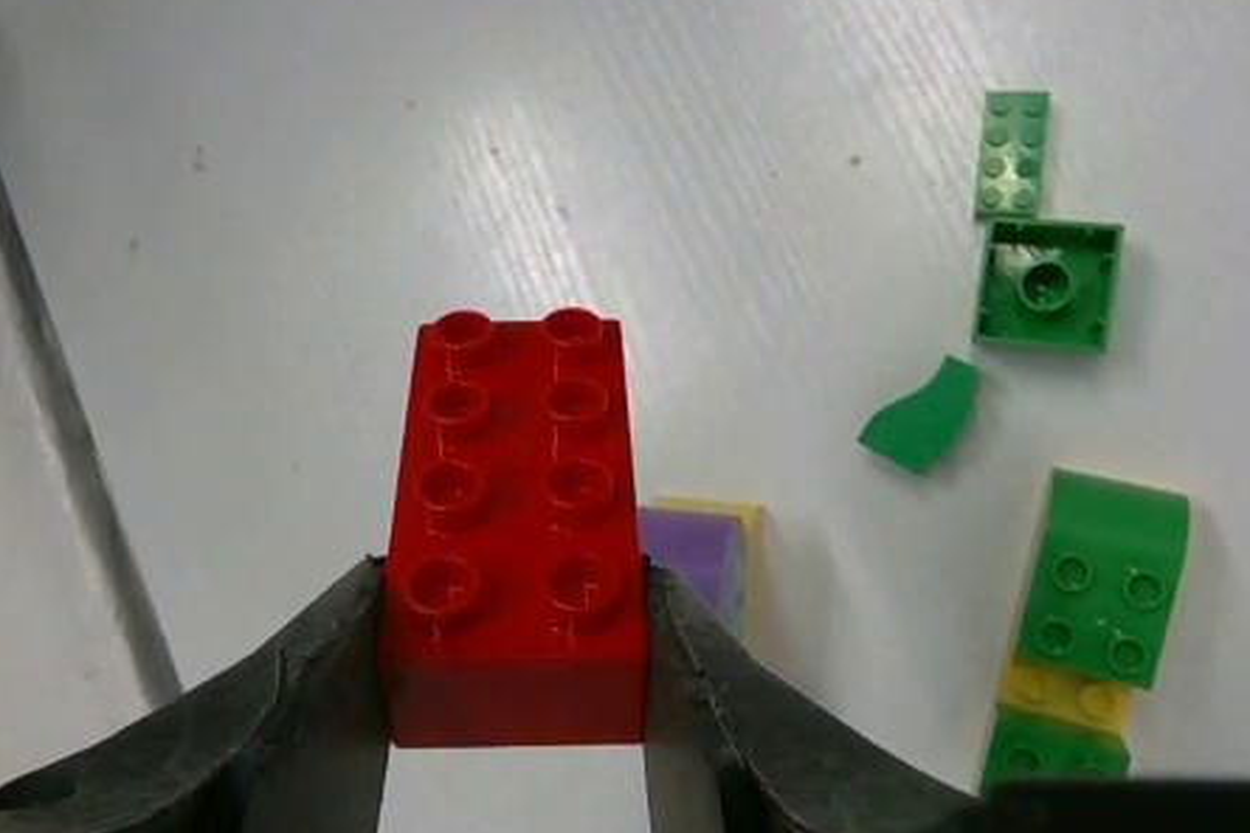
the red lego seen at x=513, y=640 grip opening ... 30 mm.
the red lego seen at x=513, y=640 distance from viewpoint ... 128 mm.
